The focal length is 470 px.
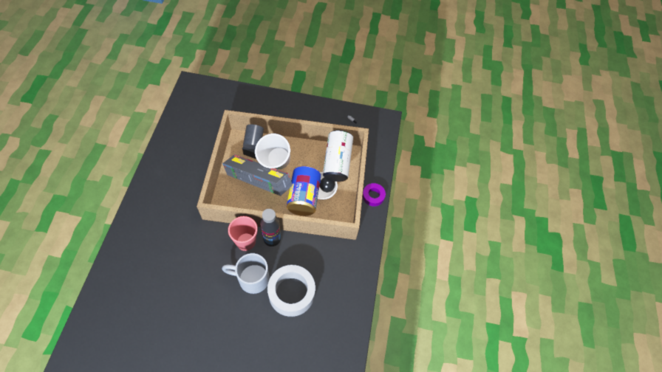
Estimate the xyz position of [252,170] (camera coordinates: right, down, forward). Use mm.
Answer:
(-199, -38, 1178)

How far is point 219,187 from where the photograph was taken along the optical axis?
124.9cm

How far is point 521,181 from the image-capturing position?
2041 millimetres

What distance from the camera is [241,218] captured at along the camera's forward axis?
1130 millimetres

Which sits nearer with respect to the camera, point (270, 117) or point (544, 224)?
point (270, 117)

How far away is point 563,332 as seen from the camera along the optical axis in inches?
68.28

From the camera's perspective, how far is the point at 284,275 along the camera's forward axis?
110.9cm

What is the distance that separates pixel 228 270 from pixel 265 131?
424 mm

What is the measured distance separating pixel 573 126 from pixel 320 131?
149.6 centimetres

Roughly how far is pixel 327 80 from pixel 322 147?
100.8 centimetres

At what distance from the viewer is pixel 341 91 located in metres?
2.227

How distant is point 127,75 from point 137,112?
232 millimetres

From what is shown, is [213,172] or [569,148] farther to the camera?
[569,148]

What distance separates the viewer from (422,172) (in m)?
2.036

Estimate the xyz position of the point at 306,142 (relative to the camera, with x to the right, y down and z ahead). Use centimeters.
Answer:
(-7.1, -12.4, 133.3)

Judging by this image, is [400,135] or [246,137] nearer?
[246,137]

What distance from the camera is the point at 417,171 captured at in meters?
2.036
